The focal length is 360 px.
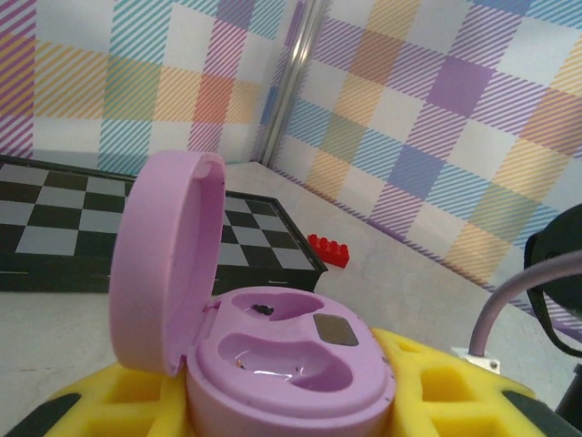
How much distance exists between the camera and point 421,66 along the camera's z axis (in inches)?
26.99

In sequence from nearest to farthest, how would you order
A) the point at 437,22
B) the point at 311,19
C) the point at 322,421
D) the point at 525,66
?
the point at 322,421, the point at 525,66, the point at 437,22, the point at 311,19

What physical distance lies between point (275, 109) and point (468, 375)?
32.38 inches

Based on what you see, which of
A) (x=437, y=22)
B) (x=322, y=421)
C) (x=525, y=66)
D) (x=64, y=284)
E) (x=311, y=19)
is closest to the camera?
(x=322, y=421)

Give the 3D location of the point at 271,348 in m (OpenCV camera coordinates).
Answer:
(-0.003, 0.026, 0.071)

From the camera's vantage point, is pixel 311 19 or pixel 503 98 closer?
pixel 503 98

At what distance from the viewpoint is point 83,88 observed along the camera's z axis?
461mm

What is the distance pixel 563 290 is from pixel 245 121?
2.298 ft

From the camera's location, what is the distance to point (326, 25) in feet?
2.504

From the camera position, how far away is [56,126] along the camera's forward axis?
1.496ft

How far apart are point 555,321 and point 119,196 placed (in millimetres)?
754

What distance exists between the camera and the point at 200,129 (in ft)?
2.224

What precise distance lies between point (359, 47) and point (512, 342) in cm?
60.4

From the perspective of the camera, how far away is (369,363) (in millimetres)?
66

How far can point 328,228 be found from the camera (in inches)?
25.00

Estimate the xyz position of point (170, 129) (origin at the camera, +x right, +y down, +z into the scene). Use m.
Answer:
(-0.199, -0.155, 0.615)

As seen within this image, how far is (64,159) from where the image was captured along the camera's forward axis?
48.5 cm

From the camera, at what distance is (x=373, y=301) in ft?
1.533

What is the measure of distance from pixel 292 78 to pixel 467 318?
1.956 ft

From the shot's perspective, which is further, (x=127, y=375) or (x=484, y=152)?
(x=484, y=152)

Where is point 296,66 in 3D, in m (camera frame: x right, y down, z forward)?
(0.025, -0.341, 0.790)

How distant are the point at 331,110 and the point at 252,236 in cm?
47.5

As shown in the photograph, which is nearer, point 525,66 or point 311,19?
point 525,66
